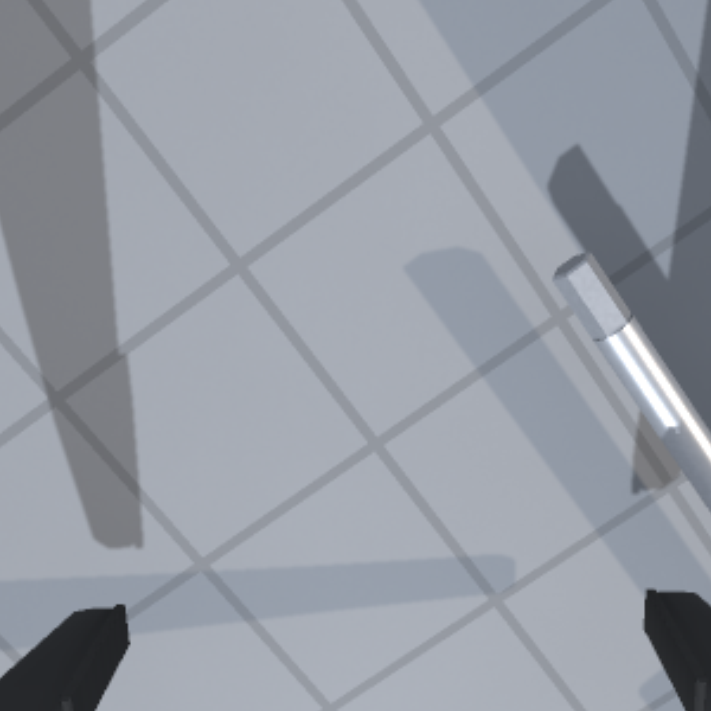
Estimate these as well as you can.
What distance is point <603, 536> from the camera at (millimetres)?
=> approx. 123 mm
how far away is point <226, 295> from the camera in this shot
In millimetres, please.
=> approx. 113 mm
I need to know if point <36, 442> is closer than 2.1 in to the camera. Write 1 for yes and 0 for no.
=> 0
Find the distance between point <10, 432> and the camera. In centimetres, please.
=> approx. 11.8 cm
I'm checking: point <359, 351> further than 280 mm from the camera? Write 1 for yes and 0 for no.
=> 0
